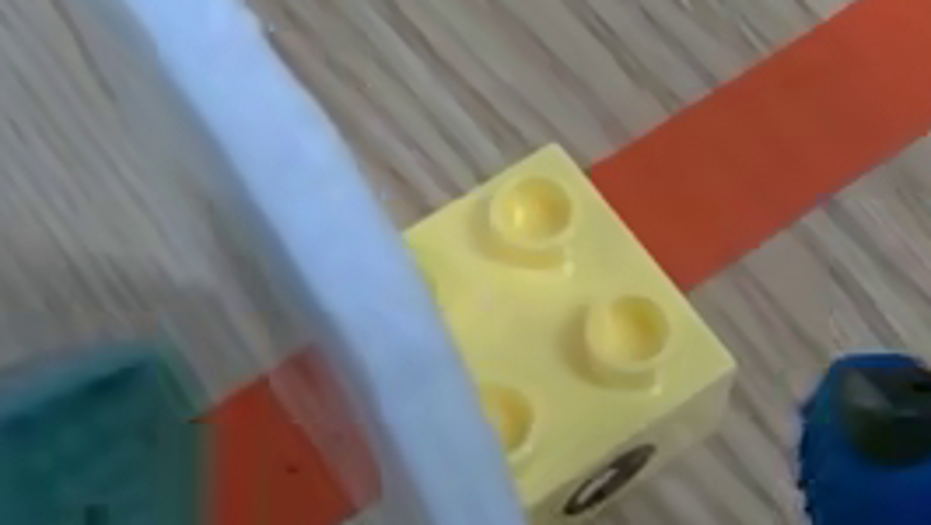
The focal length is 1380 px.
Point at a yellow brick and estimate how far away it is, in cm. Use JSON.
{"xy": [575, 351], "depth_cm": 13.3}
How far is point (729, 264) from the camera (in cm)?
16.0
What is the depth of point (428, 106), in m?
0.168
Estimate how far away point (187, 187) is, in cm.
15.9
